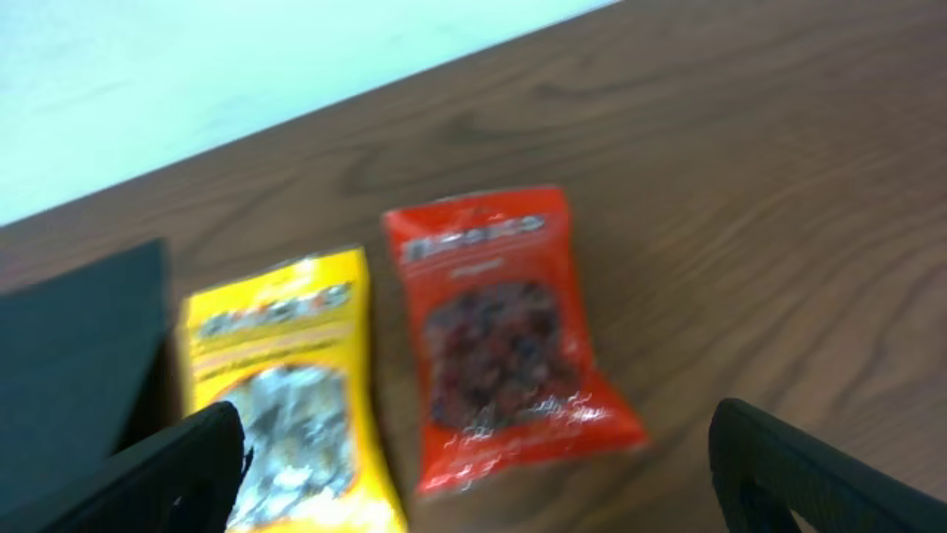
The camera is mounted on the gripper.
[request] How far ahead of the fingertips is the red packet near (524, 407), measured along the gripper's pointing direction?
[reply] 0.110m ahead.
[request] How far to the left or right of where the gripper is pointing is the red packet?
[reply] Something like 0.026m right.
